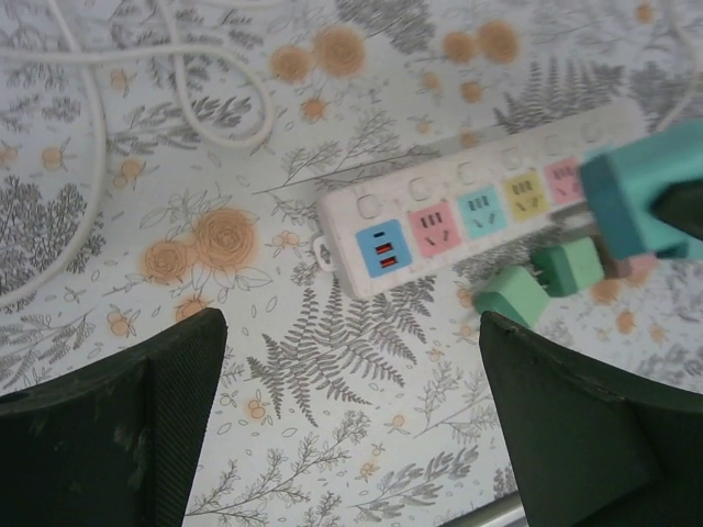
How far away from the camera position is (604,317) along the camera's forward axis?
1.266ft

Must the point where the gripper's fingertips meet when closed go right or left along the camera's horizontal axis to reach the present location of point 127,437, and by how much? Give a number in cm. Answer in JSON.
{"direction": "left", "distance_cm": 4.4}

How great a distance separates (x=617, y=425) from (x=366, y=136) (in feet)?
0.973

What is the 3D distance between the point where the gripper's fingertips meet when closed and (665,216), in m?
0.123

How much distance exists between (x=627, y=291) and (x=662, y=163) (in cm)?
28.7

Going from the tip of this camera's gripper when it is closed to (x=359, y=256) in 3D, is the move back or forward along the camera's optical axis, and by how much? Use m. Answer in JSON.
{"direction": "forward", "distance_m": 0.149}

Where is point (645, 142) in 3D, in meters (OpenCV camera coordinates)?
(0.115, -0.047, 0.165)

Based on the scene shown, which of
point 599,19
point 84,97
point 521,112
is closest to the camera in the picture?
point 84,97

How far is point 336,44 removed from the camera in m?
0.337

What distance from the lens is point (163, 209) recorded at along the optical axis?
11.64 inches

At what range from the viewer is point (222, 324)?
0.476 ft

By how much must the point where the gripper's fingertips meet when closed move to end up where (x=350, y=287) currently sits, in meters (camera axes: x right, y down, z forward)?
(0.001, -0.003, 0.152)

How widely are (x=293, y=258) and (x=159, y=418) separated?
0.223m

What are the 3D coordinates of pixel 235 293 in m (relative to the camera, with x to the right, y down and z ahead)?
(-0.079, 0.021, 0.305)

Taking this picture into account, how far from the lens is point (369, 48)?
0.344m

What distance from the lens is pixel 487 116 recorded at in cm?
36.8

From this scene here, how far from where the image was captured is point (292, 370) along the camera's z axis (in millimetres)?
311

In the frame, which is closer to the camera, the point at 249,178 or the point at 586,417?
the point at 586,417

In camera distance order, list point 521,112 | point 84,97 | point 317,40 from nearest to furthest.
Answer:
point 84,97 < point 317,40 < point 521,112

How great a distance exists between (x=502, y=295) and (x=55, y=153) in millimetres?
330

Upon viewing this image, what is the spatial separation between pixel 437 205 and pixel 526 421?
0.224 m

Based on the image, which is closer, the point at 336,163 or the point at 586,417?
the point at 586,417

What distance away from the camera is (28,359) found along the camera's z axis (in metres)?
0.269

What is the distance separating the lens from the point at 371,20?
346 mm

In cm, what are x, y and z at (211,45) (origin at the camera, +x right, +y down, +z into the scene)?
(-9.6, -15.6, 30.3)

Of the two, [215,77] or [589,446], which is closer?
[589,446]

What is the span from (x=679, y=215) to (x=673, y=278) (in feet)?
1.054
